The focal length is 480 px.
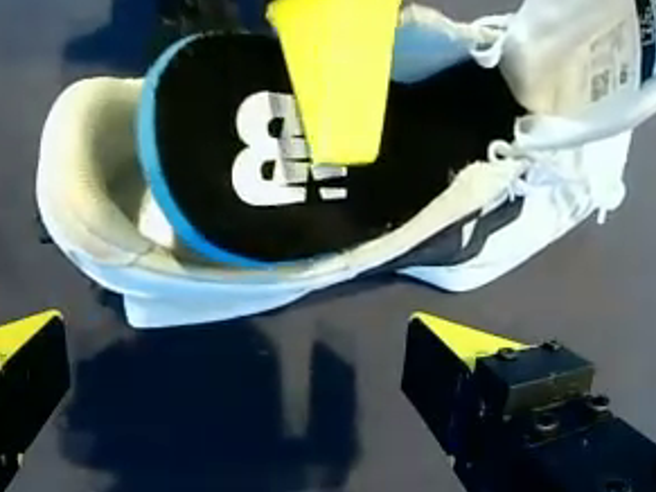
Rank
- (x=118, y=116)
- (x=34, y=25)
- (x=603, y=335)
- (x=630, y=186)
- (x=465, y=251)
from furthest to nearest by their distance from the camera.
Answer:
(x=630, y=186) > (x=603, y=335) > (x=34, y=25) > (x=465, y=251) > (x=118, y=116)

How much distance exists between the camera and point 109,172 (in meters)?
0.107

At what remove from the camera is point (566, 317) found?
253 mm

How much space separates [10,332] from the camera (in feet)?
0.264

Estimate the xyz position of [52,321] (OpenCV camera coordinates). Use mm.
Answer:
(-60, 20, 93)

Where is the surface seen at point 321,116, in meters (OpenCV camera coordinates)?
(-0.001, -0.025, 0.088)

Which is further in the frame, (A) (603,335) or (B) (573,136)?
(A) (603,335)

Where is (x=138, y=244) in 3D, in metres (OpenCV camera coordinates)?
(-0.048, 0.001, 0.115)

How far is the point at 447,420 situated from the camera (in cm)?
9.3

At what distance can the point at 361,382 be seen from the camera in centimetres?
22.2

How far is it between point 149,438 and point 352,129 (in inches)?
6.88

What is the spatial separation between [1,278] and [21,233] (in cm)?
2.5

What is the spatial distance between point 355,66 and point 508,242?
0.143 meters

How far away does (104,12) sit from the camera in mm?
216

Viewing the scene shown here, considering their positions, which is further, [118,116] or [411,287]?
[411,287]

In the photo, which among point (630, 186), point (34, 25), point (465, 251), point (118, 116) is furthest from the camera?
point (630, 186)

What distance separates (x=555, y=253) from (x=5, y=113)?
12.34 inches

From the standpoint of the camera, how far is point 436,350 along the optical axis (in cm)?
10.3

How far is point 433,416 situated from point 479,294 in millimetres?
152

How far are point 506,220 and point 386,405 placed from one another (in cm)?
10.2

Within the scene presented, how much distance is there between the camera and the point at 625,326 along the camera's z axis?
0.865ft

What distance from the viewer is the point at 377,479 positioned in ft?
0.711

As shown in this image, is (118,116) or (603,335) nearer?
(118,116)
